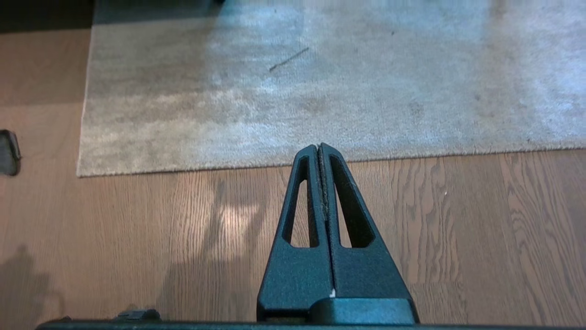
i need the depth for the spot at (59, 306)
It's 62.9 cm away.
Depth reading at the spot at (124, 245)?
Maybe 65.1 cm.
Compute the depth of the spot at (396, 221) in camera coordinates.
Its depth is about 63.3 cm.
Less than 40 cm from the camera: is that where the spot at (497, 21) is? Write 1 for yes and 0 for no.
0
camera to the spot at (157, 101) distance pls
It's about 70.9 cm away.
